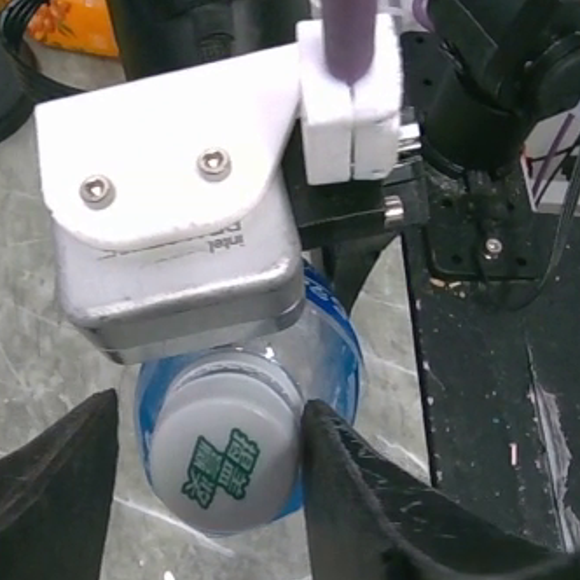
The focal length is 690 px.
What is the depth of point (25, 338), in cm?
37.0
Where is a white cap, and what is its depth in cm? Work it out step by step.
Pixel: (226, 446)
Edge pixels: (154, 435), (299, 448)
Apparent size = √((299 − 154)² + (448 − 435)²) = 146 px
True size ≈ 2.8 cm
Distance = focal length × true size / apparent size = 690 × 2.8 / 146 = 13.2 cm
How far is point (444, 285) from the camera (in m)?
0.404
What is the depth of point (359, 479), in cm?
9.7
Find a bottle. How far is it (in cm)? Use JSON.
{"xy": [217, 411], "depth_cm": 12.9}
